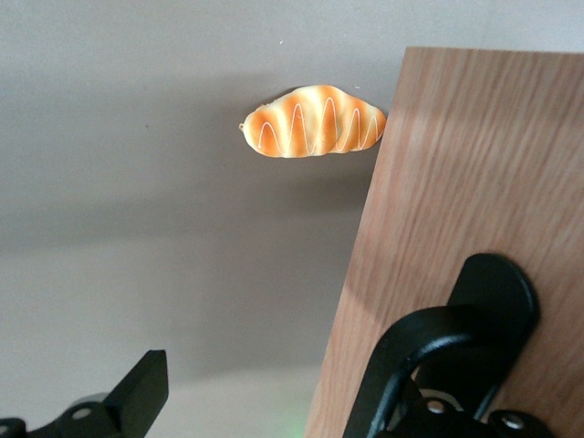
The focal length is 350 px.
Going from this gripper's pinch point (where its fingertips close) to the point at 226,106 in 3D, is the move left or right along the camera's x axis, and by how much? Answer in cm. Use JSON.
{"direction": "left", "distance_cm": 4.8}

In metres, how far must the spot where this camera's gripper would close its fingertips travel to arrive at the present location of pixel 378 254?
0.07

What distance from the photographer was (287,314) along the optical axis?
437 mm

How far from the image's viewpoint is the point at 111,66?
27.9 centimetres

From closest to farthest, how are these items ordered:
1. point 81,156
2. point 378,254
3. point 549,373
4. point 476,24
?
point 549,373 → point 378,254 → point 81,156 → point 476,24

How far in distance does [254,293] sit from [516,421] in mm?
337

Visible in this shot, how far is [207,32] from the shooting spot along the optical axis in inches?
11.19

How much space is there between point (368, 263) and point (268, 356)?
332 millimetres

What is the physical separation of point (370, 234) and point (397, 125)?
0.05m

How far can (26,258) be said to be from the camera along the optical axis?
0.33m

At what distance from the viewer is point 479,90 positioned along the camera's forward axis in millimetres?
117

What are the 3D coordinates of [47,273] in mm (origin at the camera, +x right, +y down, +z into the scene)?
(-241, 48, 342)

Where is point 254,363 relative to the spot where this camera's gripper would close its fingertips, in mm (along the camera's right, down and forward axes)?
(-41, 130, 298)

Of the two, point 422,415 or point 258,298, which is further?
point 258,298

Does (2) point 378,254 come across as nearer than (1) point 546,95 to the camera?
No

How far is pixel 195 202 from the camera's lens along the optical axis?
34.5 cm

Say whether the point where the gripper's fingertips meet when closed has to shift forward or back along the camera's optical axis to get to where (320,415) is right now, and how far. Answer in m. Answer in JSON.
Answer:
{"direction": "forward", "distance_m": 0.060}

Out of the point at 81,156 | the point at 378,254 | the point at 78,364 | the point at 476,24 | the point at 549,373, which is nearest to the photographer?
the point at 549,373

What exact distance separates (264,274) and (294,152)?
0.501ft

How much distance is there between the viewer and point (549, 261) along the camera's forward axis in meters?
0.10

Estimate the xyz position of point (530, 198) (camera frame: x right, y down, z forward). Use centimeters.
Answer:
(6.7, -0.7, 10.0)

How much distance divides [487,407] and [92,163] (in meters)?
0.33

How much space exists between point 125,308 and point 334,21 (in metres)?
0.35

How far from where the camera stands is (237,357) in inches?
17.70

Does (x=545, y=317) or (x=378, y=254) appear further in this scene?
(x=378, y=254)

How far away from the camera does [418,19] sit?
319 mm

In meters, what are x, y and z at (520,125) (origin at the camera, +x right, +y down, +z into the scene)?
(0.066, -0.029, 0.103)
